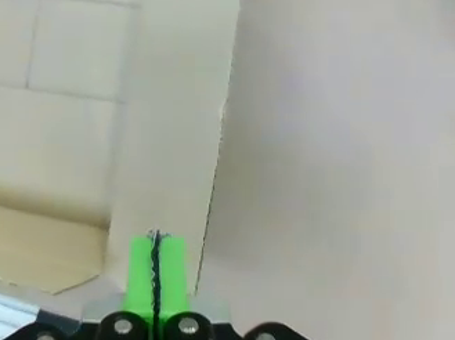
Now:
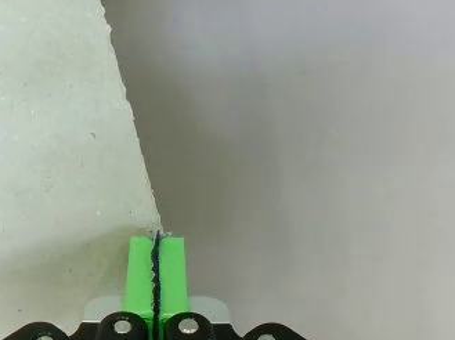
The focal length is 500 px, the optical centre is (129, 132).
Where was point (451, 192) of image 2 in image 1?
[410, 178]
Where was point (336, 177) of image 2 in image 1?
[354, 140]
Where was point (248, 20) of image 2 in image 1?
[339, 47]
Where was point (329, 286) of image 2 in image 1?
[331, 202]
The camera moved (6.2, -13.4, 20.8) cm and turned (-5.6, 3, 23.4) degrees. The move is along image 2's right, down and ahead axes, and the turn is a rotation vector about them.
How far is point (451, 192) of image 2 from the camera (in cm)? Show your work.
In image 1: (410, 178)
Lens distortion: too large to triangulate
Depth ≈ 22.3 cm
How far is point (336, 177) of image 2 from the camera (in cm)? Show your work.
In image 1: (354, 140)
Lens distortion: too large to triangulate
Depth ≈ 22.6 cm
